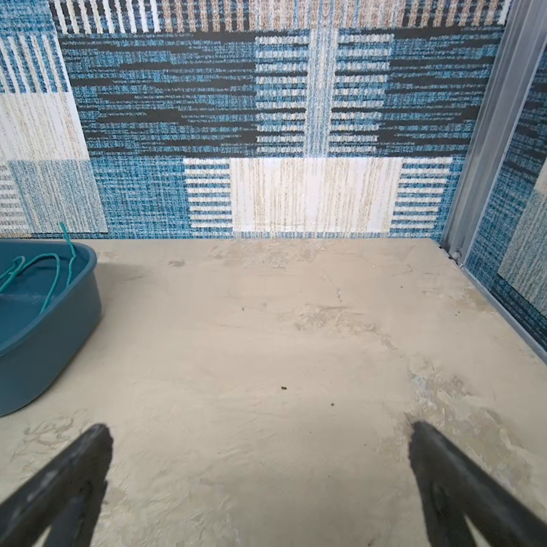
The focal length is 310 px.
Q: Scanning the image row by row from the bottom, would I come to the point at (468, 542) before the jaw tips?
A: yes
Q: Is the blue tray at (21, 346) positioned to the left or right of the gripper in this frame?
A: left
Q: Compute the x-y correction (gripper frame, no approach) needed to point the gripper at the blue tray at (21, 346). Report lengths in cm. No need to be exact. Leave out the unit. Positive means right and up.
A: [-17, -5]
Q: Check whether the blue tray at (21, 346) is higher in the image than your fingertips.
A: yes
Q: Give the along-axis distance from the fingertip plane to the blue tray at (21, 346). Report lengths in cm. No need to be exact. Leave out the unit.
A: 11
